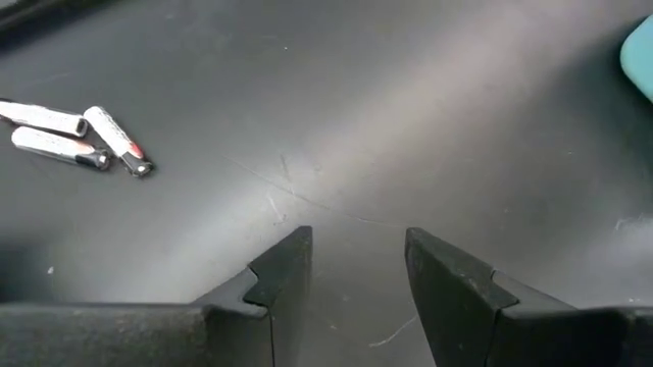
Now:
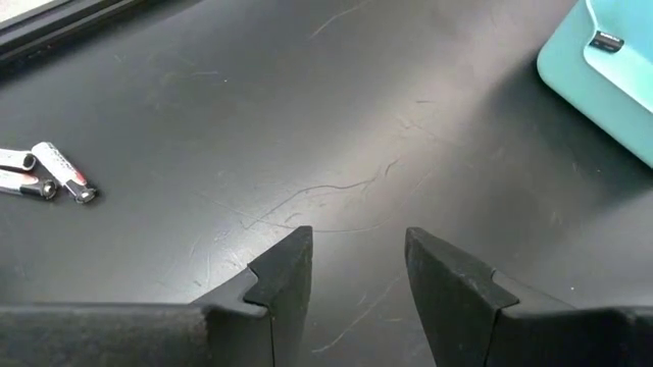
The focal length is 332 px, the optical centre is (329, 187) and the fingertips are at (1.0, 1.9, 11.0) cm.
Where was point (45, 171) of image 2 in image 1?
[97, 138]
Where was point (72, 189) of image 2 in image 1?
[129, 161]
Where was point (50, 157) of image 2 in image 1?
[104, 124]
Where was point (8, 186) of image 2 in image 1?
[62, 153]
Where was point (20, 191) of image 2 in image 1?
[76, 160]
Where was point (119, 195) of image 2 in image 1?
[171, 167]
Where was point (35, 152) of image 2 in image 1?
[88, 117]
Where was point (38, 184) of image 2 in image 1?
[93, 153]
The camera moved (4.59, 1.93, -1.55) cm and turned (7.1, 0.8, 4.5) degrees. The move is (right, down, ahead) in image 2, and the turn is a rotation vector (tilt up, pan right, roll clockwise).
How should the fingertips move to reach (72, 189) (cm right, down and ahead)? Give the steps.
Match in image 1: (129, 161)
Lens distortion: small
Without the rotation = (129, 161) rotated by (-7.1, -0.8, -4.5) degrees = (123, 218)
Shift in x = 123 − 72 = 51 px
Pixels from centre = 123 − 329 = -206 px
Depth = (focal length × move right − pixels from centre × move ahead) ÷ shift = (332 × 4.59 − (-206) × (-1.55)) ÷ 51 = (1523.88 − 319.3) ÷ 51 = 1204.58 ÷ 51 = 23.6 cm
Right of the camera ≈ -18.6 cm
Down from the camera ≈ 0.1 cm
From the fingertips = (right, down, depth) − fingertips = (-18.6, 0.1, 23.6) − (1.0, 1.9, 11.0) = (-19.6, -1.8, 12.6) cm
Between the fingers? no
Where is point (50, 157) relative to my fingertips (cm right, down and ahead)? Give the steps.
Match in image 1: (104, 124)
Lens distortion: small
Without the rotation = (104, 124) rotated by (-7.1, -0.8, -4.5) degrees = (97, 183)
Shift in x = 97 − 50 = 47 px
Pixels from centre = 97 − 329 = -232 px
Depth = (focal length × move right − pixels from centre × move ahead) ÷ shift = (332 × 4.59 − (-232) × (-1.55)) ÷ 47 = (1523.88 − 359.6) ÷ 47 = 1164.28 ÷ 47 = 24.8 cm
Right of the camera ≈ -21.2 cm
Down from the camera ≈ -2.3 cm
From the fingertips = (right, down, depth) − fingertips = (-21.2, -2.3, 24.8) − (1.0, 1.9, 11.0) = (-22.2, -4.2, 13.8) cm
Between the fingers? no
